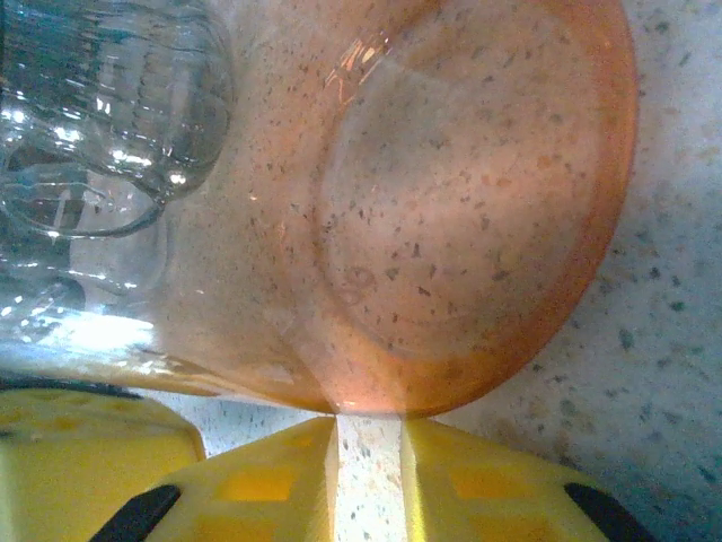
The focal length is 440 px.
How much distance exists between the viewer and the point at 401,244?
0.11 meters

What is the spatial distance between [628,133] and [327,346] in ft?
0.33

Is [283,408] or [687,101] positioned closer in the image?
[687,101]

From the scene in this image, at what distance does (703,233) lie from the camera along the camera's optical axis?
6.4 centimetres

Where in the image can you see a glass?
[103, 125]

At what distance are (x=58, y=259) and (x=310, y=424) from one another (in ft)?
0.74

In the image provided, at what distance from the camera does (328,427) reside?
0.275ft

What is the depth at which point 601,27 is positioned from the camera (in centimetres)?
7.7

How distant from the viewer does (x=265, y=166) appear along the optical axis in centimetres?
18.2

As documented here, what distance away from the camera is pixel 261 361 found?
17.2 cm

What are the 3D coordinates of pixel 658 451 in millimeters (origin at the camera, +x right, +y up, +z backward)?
(45, -27, -66)

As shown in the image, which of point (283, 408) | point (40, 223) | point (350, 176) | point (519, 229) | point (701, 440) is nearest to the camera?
point (701, 440)

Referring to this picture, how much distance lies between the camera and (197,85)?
213mm

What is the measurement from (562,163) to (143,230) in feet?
0.70

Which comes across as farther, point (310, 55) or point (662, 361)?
point (310, 55)

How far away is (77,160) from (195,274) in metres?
0.10

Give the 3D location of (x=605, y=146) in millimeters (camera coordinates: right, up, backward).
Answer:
(42, 22, -75)

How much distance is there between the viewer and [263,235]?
0.591 feet
